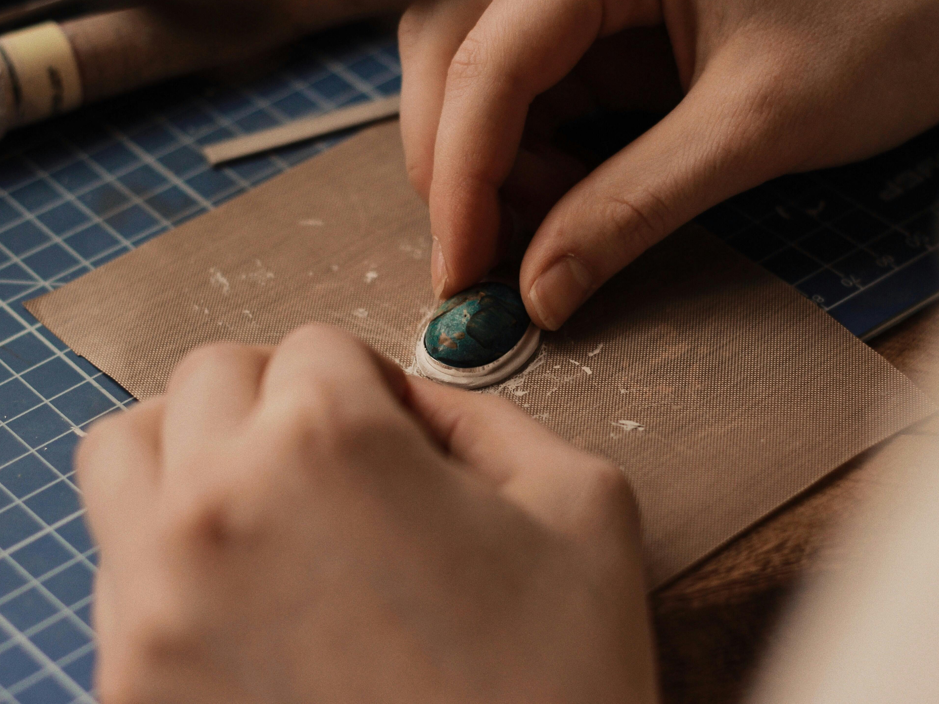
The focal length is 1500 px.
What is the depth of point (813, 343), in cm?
26.0
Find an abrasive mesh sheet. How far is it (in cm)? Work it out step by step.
Pixel: (598, 383)
Edges: (40, 300), (902, 427)
Span in pixels = √((902 − 40)² + (427 − 300)²) = 871 px
True span ≈ 15.4 cm
Depth = focal length × true span ÷ span in pixels = 1500 × 15.4 ÷ 871 = 26.5 cm
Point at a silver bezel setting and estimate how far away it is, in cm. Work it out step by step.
Pixel: (481, 371)
Edges: (419, 372), (537, 349)
Span in pixels = √((537 − 419)² + (372 − 349)²) = 120 px
True span ≈ 2.1 cm
Depth = focal length × true span ÷ span in pixels = 1500 × 2.1 ÷ 120 = 26.2 cm
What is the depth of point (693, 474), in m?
0.241
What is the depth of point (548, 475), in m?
0.208
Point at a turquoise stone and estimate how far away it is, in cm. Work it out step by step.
Pixel: (476, 326)
Edges: (427, 351), (522, 302)
Span in pixels = √((522 − 427)² + (351 − 302)²) = 107 px
True span ≈ 1.8 cm
Depth = focal length × true span ÷ span in pixels = 1500 × 1.8 ÷ 107 = 25.2 cm
